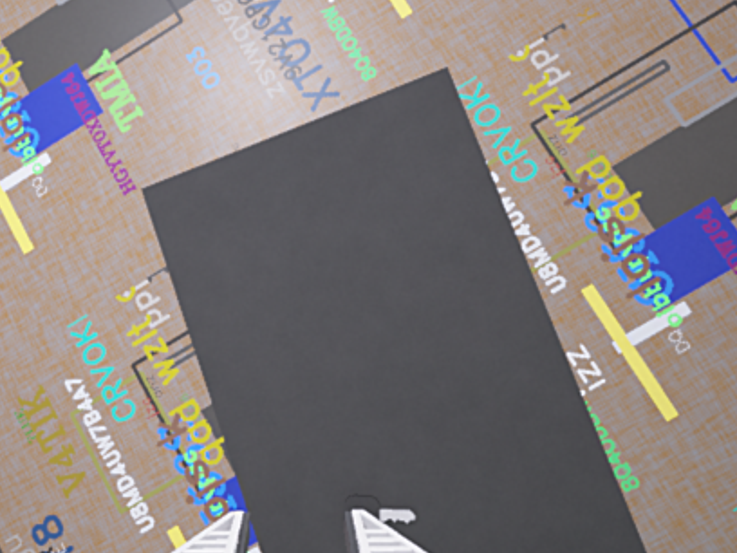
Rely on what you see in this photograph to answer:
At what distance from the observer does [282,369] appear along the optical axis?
0.443 m

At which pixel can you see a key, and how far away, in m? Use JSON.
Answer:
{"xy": [374, 508], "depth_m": 0.426}

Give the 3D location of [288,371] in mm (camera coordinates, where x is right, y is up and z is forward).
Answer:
(-58, -68, 442)

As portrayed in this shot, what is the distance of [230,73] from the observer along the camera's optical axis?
471 millimetres

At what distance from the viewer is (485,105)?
0.460 meters

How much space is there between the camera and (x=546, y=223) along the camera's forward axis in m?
0.449

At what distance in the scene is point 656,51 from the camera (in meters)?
0.459

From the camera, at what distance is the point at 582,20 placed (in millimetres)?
464

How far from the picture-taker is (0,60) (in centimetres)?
48.0

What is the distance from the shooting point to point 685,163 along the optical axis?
0.450 meters
